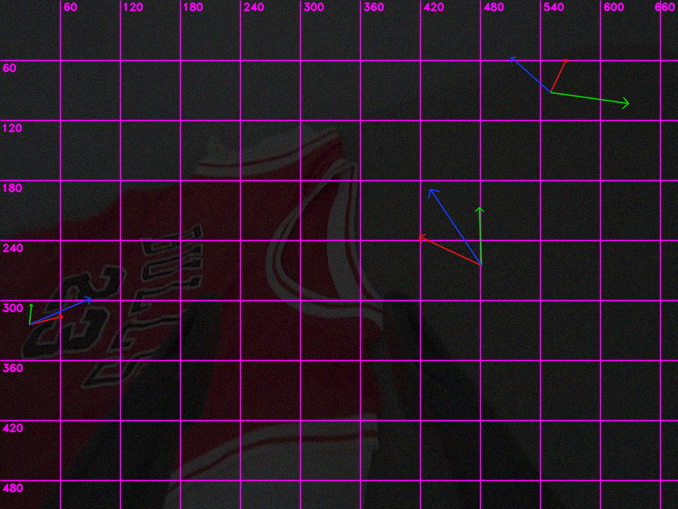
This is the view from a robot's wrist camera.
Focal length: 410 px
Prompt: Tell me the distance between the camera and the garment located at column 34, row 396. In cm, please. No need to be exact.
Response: About 27 centimeters.

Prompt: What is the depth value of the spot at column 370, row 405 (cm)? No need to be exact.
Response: Close to 21 centimeters.

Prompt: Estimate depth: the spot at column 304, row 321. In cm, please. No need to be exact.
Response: It's roughly 25 centimeters from the lens.

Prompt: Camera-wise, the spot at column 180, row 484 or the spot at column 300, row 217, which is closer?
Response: The spot at column 180, row 484 is nearer the lens.

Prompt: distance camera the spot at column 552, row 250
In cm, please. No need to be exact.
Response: The camera is 25 centimeters from the spot at column 552, row 250.

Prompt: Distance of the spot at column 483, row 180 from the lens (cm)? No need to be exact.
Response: About 31 centimeters from the camera.

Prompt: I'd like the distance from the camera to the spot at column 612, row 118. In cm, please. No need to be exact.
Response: The spot at column 612, row 118 sits about 33 centimeters away.

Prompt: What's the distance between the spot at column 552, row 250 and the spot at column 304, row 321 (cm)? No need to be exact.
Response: I get 16 centimeters.

